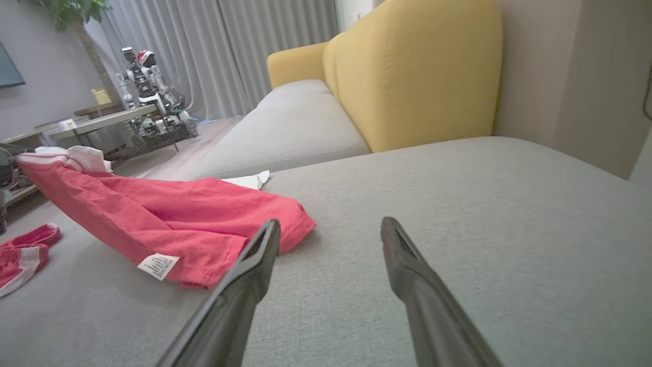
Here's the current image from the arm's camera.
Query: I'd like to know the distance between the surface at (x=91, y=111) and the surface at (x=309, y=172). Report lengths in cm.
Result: 298.7 cm
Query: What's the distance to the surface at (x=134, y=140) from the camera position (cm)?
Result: 264.2 cm
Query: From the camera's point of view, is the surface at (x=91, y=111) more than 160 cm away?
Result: Yes
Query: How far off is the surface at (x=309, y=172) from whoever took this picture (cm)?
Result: 48.3 cm
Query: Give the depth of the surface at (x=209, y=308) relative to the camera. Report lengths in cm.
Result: 6.5 cm
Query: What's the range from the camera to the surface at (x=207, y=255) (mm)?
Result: 266 mm
